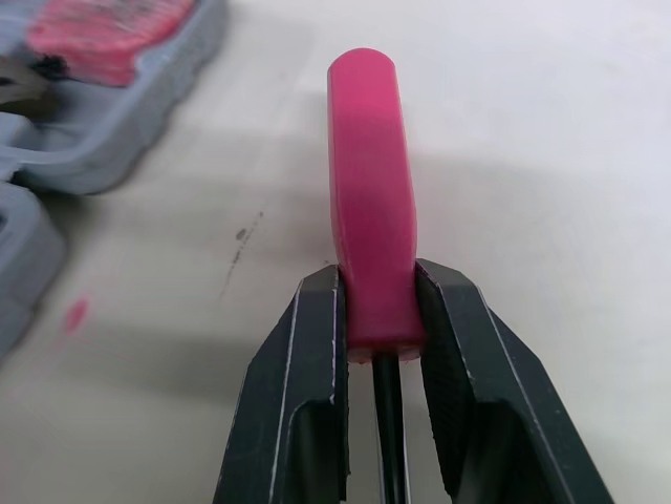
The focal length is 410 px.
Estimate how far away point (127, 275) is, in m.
0.122
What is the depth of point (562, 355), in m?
0.112
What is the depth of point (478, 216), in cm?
13.5
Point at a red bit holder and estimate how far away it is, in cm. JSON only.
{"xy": [371, 184], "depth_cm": 9.5}
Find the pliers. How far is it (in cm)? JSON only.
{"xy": [383, 309], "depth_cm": 8.2}
